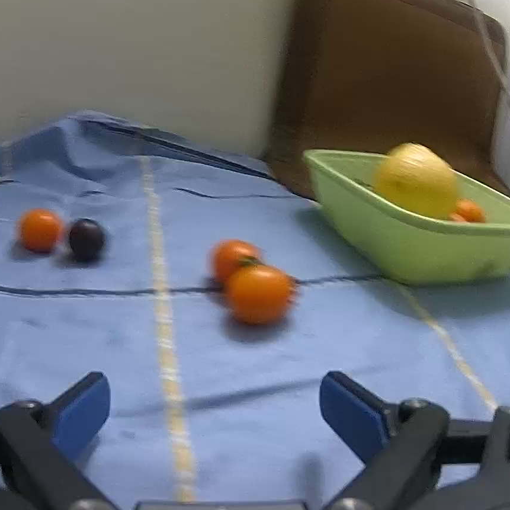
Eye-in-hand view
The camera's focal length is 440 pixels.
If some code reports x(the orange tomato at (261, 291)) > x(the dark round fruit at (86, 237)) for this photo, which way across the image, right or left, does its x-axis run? Right.
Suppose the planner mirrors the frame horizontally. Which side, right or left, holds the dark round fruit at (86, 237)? Right.
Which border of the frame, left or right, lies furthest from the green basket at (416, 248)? Left.
